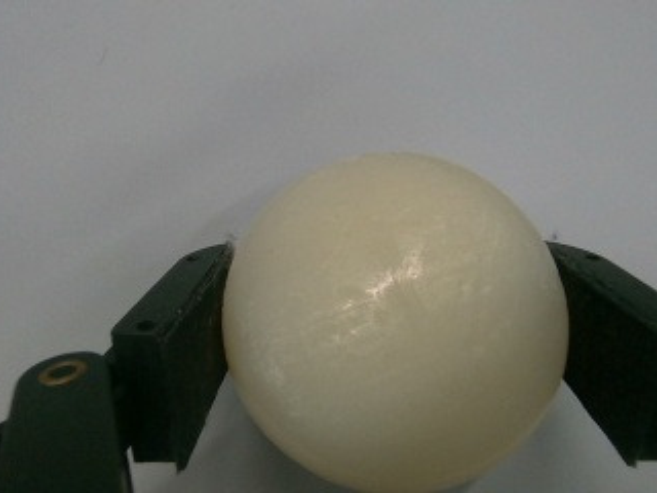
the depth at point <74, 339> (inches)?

4.4in

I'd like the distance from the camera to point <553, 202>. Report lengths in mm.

127mm

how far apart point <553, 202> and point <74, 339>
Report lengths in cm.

13.4cm

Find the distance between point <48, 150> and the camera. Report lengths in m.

0.136m

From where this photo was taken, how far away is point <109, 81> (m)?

0.146m

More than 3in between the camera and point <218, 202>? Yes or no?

Yes

